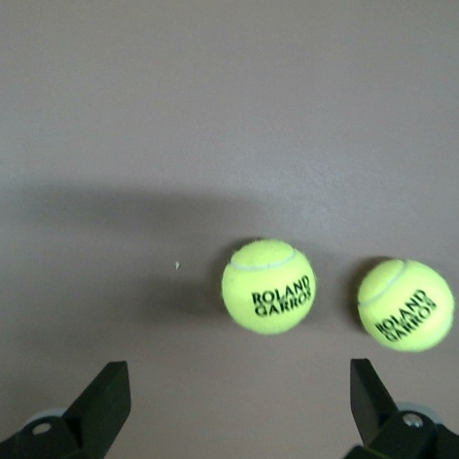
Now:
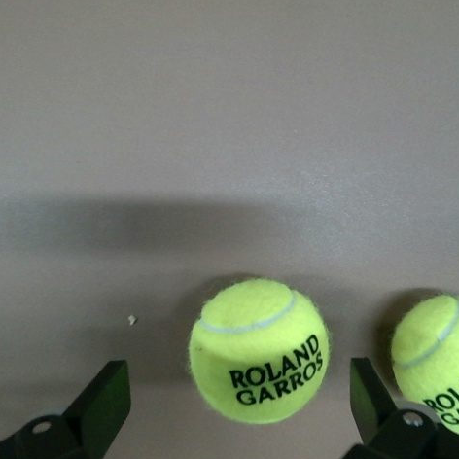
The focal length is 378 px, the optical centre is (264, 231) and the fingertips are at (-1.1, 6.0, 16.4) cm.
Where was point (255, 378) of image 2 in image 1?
[268, 298]
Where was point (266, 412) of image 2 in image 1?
[274, 323]
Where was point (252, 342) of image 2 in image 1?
[267, 276]
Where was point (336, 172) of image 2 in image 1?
[329, 170]
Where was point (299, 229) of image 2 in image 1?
[299, 209]
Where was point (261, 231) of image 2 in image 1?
[273, 209]
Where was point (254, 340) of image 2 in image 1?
[268, 275]
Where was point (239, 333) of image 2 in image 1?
[259, 270]
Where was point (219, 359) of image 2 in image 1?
[244, 285]
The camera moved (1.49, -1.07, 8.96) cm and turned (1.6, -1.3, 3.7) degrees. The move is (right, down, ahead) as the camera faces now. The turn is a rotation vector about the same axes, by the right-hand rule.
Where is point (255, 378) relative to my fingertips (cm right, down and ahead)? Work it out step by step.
Same point in image 1: (268, 298)
Lens distortion: small
Without the rotation = (268, 298) rotated by (-1.6, 1.3, -3.7) degrees = (281, 308)
Parallax in y = 308 - 378 = -70 px
Pixels from centre = 308 - 231 = 77 px
Depth = (focal length * move down - pixels from centre * move ahead) / parallax = (378 * (-1.07) - 77 * 8.96) / (-70) = (-404.46 - 689.92) / (-70) = -1094.38 / (-70) = 15.6 cm
Right of the camera = (x - centre x) * depth / focal length = (255 - 264) * 15.6 / 378 = -0.4 cm
Down from the camera = (y - centre y) * depth / focal length = (378 - 231) * 15.6 / 378 = 6.1 cm
From the fingertips = (right, down, depth) - fingertips = (-0.4, 6.1, 15.6) - (-1.1, 6.0, 16.4) = (0.7, 0.1, -0.8) cm
Would the fingertips close on that exact spot? yes
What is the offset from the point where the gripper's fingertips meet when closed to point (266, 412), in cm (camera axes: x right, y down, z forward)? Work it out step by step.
Same point in image 1: (274, 323)
Lens distortion: small
Without the rotation = (274, 323) rotated by (-1.6, 1.3, -3.7) degrees = (289, 333)
Parallax in y = 333 - 412 = -79 px
Pixels from centre = 333 - 231 = 102 px
Depth = (focal length * move down - pixels from centre * move ahead) / parallax = (378 * (-1.07) - 102 * 8.96) / (-79) = (-404.46 - 913.92) / (-79) = -1318.38 / (-79) = 16.7 cm
Right of the camera = (x - centre x) * depth / focal length = (266 - 264) * 16.7 / 378 = 0.1 cm
Down from the camera = (y - centre y) * depth / focal length = (412 - 231) * 16.7 / 378 = 8.0 cm
From the fingertips = (right, down, depth) - fingertips = (0.1, 8.0, 16.7) - (-1.1, 6.0, 16.4) = (1.2, 2.0, 0.3) cm
Would the fingertips close on that exact spot? no
